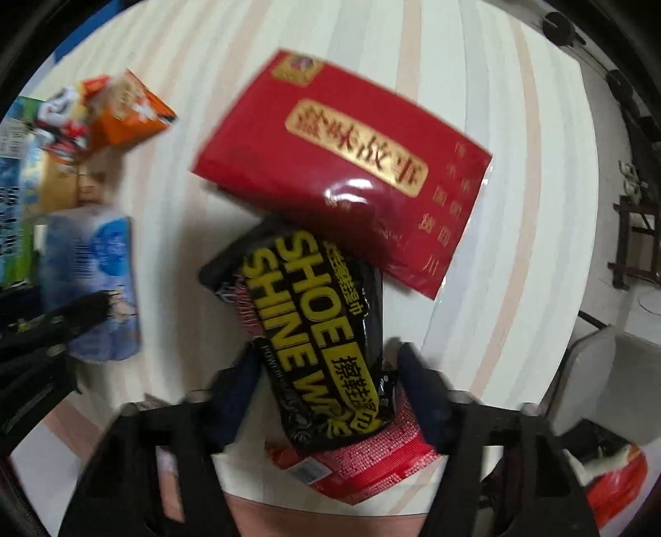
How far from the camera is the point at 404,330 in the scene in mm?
108

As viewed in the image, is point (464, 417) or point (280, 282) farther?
point (280, 282)

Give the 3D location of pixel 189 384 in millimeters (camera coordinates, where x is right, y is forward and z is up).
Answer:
(-76, 120, -59)

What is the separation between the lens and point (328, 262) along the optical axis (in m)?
0.088

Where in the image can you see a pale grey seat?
[599, 384]

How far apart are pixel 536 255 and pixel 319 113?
0.395 feet

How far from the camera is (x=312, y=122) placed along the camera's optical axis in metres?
0.078

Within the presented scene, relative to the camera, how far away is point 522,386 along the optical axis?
0.114 metres

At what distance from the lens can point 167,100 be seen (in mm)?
82

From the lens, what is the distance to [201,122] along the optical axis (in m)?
0.087

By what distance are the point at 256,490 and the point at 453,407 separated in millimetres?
171

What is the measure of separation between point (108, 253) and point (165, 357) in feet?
0.209

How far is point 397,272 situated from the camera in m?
0.089

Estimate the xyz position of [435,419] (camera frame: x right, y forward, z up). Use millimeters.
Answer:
(34, 65, -43)

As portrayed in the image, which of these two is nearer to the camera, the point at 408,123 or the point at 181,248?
the point at 408,123

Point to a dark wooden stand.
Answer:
[632, 243]

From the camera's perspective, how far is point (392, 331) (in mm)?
109

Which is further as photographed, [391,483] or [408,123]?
[391,483]

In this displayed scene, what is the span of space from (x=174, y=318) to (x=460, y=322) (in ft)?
0.451
